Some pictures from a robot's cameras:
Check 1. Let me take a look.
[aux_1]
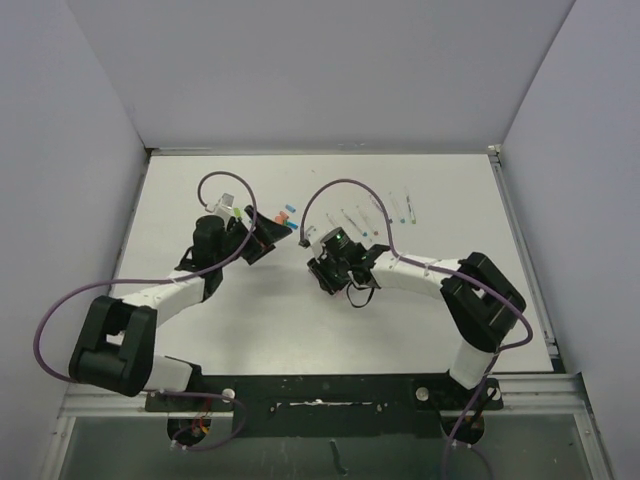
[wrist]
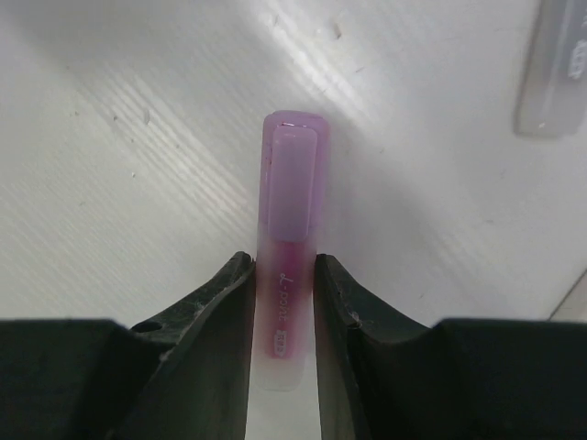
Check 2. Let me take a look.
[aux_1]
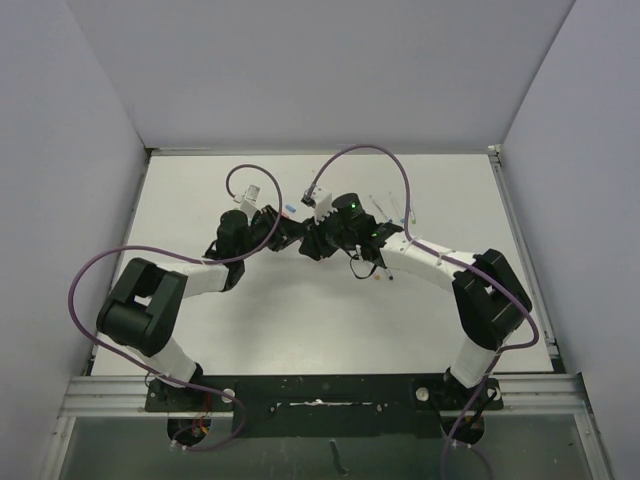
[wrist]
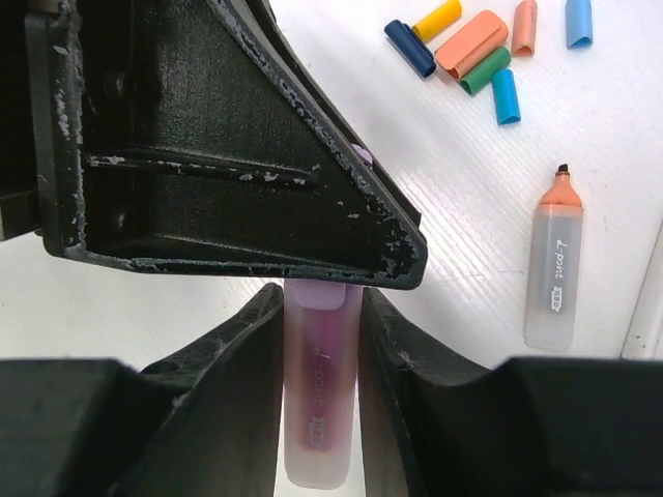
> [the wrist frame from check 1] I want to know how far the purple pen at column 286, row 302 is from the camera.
approx. 14.0 cm
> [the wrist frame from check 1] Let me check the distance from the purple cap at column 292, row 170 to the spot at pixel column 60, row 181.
approx. 11.4 cm
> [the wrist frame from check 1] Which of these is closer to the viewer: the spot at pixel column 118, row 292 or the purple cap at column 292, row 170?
the purple cap at column 292, row 170
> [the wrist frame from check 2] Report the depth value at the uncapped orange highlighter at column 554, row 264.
approx. 21.8 cm
